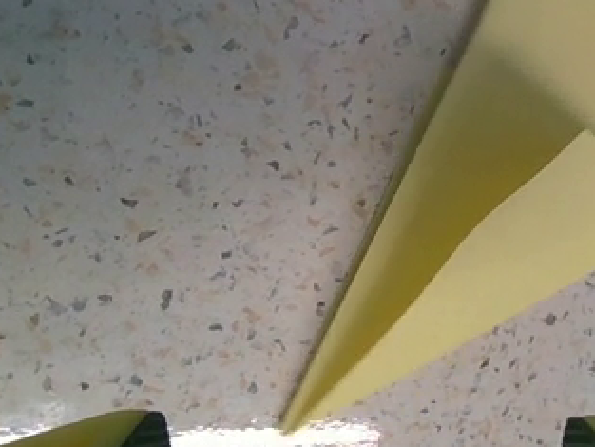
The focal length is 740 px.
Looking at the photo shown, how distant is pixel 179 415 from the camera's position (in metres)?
0.163

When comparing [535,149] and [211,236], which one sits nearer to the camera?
[211,236]

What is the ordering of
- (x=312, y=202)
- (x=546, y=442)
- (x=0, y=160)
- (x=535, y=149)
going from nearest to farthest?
(x=0, y=160) → (x=312, y=202) → (x=535, y=149) → (x=546, y=442)

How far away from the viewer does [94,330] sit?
153mm

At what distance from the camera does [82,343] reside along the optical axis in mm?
152

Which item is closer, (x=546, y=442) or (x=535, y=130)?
(x=535, y=130)

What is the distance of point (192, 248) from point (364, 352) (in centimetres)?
4.9

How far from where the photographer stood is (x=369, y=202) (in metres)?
0.170

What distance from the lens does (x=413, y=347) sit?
0.598 feet

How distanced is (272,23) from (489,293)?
3.47 inches

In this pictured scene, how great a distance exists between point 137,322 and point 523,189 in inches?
3.92

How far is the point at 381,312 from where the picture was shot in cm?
17.7

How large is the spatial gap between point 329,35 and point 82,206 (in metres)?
0.062

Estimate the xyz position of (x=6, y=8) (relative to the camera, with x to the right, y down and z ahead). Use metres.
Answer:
(-0.052, -0.039, 0.135)

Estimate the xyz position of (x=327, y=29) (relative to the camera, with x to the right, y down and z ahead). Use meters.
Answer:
(0.007, -0.042, 0.158)

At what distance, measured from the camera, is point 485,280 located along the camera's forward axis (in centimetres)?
18.7

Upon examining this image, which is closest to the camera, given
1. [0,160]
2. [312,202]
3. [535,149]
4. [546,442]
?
[0,160]

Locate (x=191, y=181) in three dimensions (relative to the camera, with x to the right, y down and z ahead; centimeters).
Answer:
(-2.2, -0.9, 15.4)

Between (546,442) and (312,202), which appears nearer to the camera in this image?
(312,202)

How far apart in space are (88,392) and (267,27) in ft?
0.271

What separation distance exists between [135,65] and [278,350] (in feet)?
0.227

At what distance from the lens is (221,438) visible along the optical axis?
0.550ft

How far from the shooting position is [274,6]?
0.502 ft
